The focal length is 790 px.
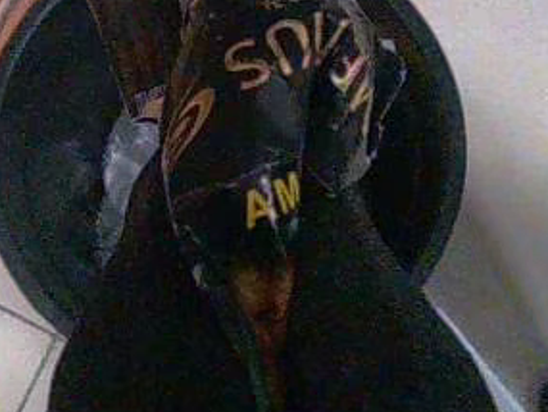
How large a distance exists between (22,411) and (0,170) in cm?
28.3

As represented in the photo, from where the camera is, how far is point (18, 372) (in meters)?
0.616

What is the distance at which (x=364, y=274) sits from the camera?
0.221 ft

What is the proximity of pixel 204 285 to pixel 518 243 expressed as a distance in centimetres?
61.2

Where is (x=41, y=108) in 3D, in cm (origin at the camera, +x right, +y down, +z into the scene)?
(-14.0, -5.8, 45.3)

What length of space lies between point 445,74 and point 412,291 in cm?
34.9

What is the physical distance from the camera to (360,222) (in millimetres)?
72

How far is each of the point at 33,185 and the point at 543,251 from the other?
40.3 cm

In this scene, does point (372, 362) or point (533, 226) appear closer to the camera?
point (372, 362)

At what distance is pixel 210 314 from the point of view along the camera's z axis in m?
0.065

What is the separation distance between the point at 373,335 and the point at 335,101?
2.1cm

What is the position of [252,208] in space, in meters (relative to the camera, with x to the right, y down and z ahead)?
(-0.002, 0.000, 0.066)

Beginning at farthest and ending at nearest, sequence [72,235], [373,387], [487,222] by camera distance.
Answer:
[487,222] → [72,235] → [373,387]

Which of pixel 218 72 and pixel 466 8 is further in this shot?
pixel 466 8

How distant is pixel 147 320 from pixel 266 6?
3.0cm

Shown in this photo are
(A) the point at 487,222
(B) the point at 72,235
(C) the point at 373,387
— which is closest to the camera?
(C) the point at 373,387

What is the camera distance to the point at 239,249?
66mm

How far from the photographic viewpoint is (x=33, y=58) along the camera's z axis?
41.9cm

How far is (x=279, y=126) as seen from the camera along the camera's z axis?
0.066m

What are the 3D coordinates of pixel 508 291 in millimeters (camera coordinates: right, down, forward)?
(178, 64, 639)

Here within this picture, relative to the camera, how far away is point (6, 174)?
407mm

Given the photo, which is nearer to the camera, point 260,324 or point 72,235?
point 260,324

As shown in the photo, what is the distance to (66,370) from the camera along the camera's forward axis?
6.5cm
